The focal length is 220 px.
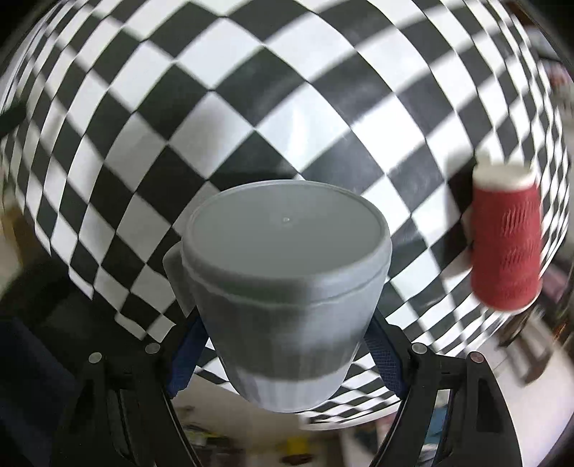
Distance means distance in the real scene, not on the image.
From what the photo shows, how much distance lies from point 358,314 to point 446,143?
0.16m

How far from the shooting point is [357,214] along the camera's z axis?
8.6cm

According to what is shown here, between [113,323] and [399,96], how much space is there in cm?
37.2

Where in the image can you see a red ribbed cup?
(506, 244)

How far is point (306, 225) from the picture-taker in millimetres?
80

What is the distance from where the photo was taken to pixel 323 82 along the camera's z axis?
4.47 inches

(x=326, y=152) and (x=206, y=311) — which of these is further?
(x=326, y=152)

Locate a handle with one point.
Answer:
(178, 276)

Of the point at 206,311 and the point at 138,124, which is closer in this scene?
the point at 206,311

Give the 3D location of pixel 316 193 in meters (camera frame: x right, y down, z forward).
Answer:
(0.015, -0.024, 0.103)

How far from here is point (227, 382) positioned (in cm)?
25.8

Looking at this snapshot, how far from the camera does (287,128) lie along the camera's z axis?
12.8 cm

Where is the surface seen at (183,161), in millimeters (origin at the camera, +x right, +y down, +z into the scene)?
(-70, -56, 133)

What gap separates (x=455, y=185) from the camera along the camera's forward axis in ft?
0.48

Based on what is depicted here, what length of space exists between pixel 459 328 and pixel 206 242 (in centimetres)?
36.8

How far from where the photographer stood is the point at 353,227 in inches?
3.09

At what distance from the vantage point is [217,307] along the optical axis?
6.7cm

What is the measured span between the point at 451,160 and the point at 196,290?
202 millimetres

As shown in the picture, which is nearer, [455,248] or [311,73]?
[311,73]
